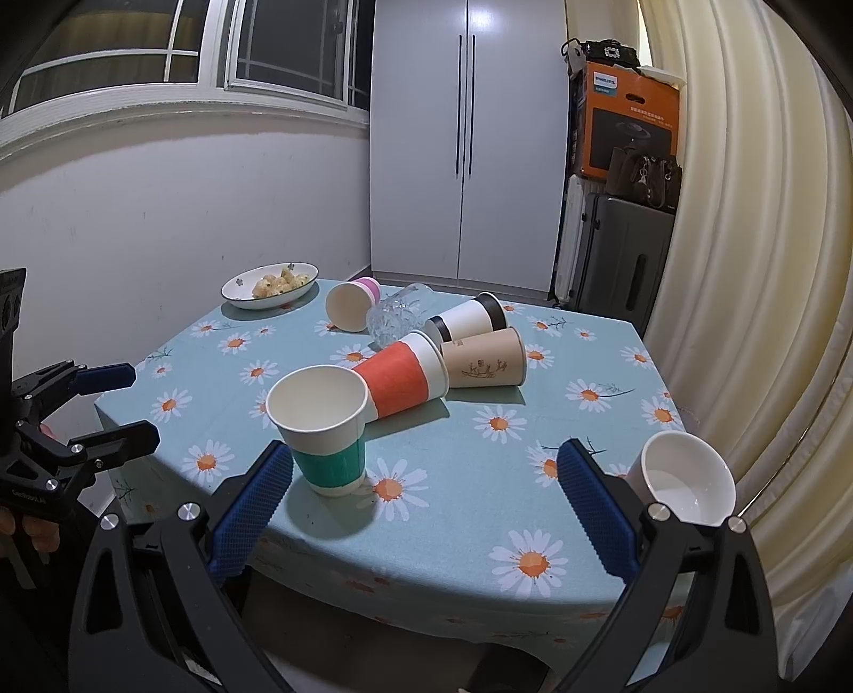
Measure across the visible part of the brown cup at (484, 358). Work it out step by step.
Actual size ≈ 5.7 cm
Edges: (479, 335), (491, 386)
Apparent size = √((491 − 479)² + (386 − 335)²) = 52 px
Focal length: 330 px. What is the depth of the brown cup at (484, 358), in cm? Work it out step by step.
Depth = focal length × actual size ÷ apparent size = 330 × 5.7 ÷ 52 = 36.2 cm
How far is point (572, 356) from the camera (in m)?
0.440
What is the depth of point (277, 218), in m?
1.035
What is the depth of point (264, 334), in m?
0.479
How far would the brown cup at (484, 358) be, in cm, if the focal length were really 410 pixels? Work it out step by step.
Depth = focal length × actual size ÷ apparent size = 410 × 5.7 ÷ 52 = 44.9 cm
